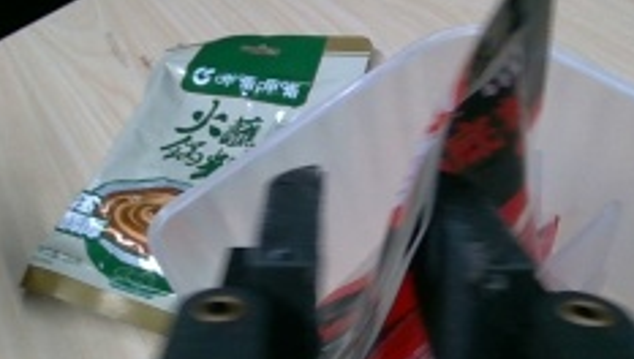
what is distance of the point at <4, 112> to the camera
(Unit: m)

0.367 m

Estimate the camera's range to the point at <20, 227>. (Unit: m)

0.300 m

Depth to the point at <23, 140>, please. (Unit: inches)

13.6 in

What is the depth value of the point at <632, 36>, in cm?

29.7 cm

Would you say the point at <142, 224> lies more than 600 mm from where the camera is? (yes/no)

No

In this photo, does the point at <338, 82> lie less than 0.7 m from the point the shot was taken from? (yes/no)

Yes

